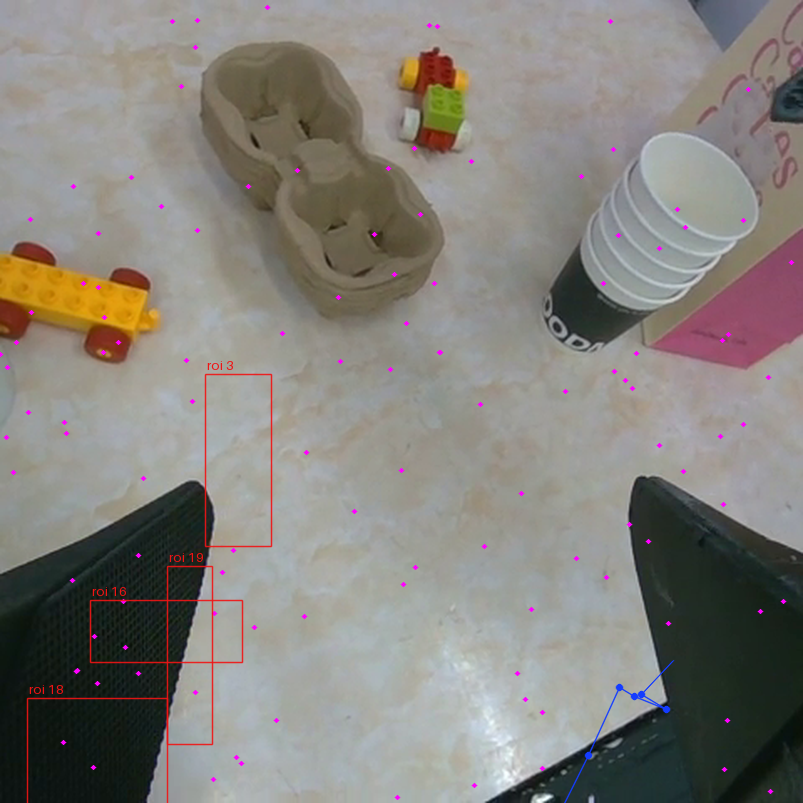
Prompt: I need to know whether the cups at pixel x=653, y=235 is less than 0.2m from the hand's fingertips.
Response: No

